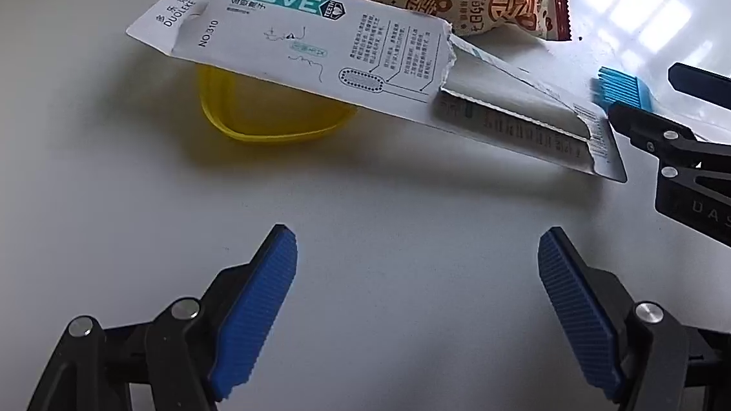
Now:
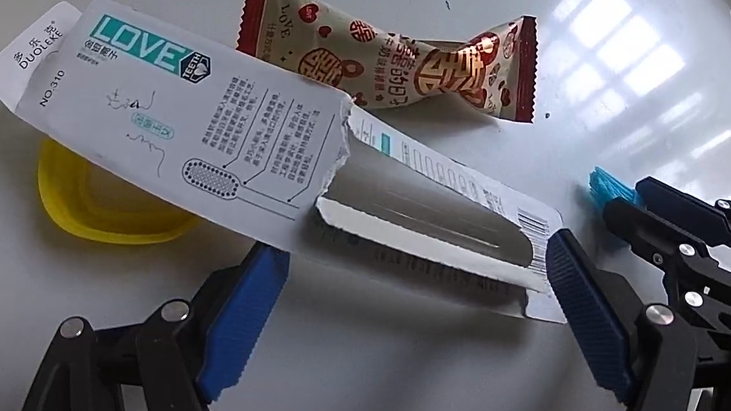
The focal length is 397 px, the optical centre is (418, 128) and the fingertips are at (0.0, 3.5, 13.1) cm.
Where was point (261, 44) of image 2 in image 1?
out of view
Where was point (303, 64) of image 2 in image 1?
[409, 4]
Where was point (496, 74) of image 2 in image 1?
[540, 4]
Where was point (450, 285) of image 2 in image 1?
[538, 148]
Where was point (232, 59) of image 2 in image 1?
[358, 3]
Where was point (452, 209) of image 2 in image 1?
[530, 92]
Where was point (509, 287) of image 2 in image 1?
[579, 147]
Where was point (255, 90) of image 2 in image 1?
[381, 21]
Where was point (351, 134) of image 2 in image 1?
[454, 46]
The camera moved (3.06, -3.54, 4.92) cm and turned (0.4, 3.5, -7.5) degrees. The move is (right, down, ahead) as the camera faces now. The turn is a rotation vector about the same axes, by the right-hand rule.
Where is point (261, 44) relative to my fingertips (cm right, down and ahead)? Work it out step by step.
Match in image 1: out of view, so can't triangulate
Depth by eye ≈ 13.2 cm
Right of the camera ≈ -5.6 cm
Down from the camera ≈ -3.0 cm
Offset = (right, down, depth) - fingertips = (-5.6, -3.0, 13.2) - (0.0, 3.5, 13.1) = (-5.6, -6.5, 0.1) cm
Between the fingers? no
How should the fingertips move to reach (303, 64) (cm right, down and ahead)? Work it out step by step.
Match in image 1: (409, 4)
Lens distortion: small
With the camera's turn undone = (409, 4) rotated by (-0.4, -3.5, 7.5) degrees = (401, 5)
Shift in x = 401 - 303 = 98 px
Pixels from centre = 401 - 418 = -17 px
Depth = (focal length · move right - pixels from centre · move ahead) / shift = (397 · 3.06 - (-17) · 4.92) / 98 = (1214.82 - (-83.64)) / 98 = 1298.46 / 98 = 13.2 cm
Right of the camera ≈ -4.0 cm
Down from the camera ≈ -2.2 cm
Offset = (right, down, depth) - fingertips = (-4.0, -2.2, 13.2) - (0.0, 3.5, 13.1) = (-4.0, -5.7, 0.1) cm
Between the fingers? no
